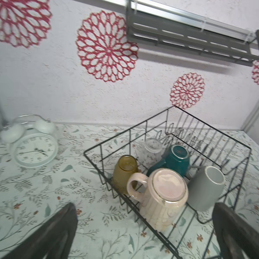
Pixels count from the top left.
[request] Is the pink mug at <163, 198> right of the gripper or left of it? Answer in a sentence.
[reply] With respect to the fingers, the pink mug at <163, 198> is located on the right.
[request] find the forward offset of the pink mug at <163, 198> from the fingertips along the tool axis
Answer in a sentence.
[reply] The fingertips would come level with the pink mug at <163, 198> after a forward move of 12.5 cm.
